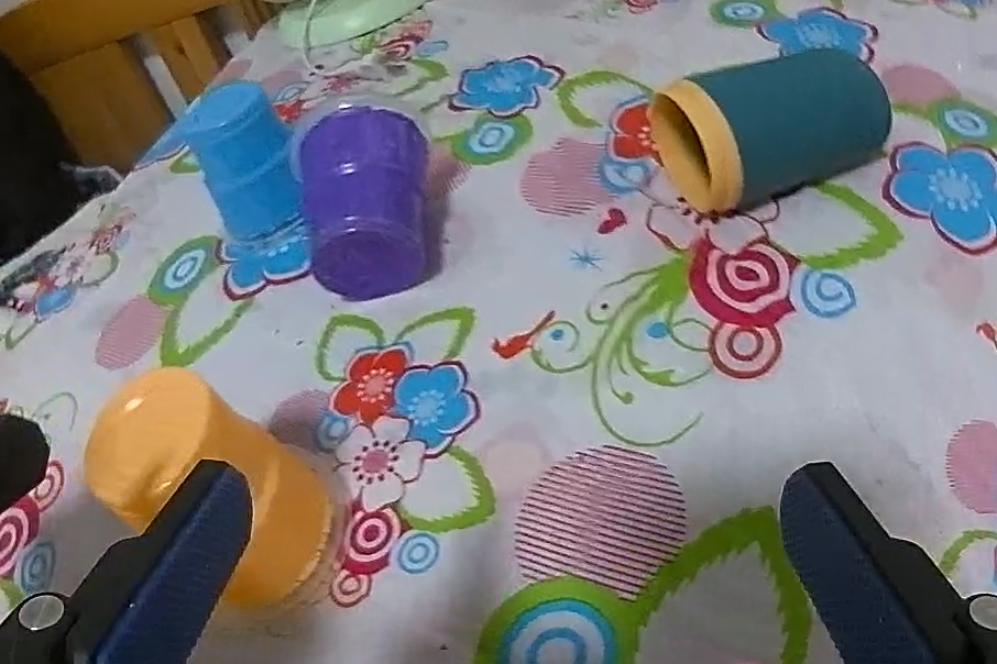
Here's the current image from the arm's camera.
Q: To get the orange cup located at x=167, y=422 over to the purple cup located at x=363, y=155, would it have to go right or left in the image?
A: right
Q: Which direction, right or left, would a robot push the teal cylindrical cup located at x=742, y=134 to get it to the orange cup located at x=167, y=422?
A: left
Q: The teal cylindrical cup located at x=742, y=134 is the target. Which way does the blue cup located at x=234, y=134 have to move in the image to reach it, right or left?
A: right
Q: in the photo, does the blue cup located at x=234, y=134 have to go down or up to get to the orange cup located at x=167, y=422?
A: down
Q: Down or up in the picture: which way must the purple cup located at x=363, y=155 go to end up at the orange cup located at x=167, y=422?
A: down
